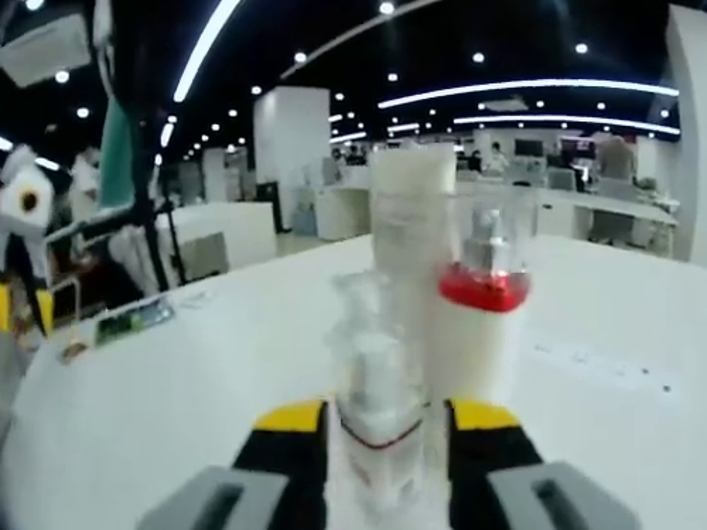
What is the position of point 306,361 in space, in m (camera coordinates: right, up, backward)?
(-0.048, -0.094, -0.280)

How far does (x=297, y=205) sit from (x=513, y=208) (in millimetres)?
4602

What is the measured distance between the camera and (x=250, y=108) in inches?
192.81

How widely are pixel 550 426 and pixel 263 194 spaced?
4897 mm

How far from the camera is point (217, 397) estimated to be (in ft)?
0.752

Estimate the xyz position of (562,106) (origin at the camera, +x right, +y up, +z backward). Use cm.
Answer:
(379.2, 304.4, -392.3)

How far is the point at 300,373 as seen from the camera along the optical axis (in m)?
0.260

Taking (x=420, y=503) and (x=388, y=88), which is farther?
(x=388, y=88)

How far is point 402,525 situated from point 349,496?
3.6cm

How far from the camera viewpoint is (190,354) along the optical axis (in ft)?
0.980

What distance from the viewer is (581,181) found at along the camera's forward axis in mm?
2993

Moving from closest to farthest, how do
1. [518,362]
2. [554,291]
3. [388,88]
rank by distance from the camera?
[518,362] < [554,291] < [388,88]

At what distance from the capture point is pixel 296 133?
170.82 inches

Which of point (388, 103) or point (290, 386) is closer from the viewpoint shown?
point (290, 386)

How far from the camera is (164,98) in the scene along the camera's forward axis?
333.4cm

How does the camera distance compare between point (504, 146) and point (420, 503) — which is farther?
point (504, 146)

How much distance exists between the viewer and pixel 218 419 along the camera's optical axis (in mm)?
202

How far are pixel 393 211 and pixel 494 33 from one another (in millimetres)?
4020

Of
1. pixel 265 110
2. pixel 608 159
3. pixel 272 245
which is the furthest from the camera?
pixel 265 110

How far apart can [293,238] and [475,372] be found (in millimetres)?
4168

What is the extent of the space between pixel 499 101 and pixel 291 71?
12.579 feet

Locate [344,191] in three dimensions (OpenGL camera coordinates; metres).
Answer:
(-0.126, 0.927, -3.663)

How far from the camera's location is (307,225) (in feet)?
13.854
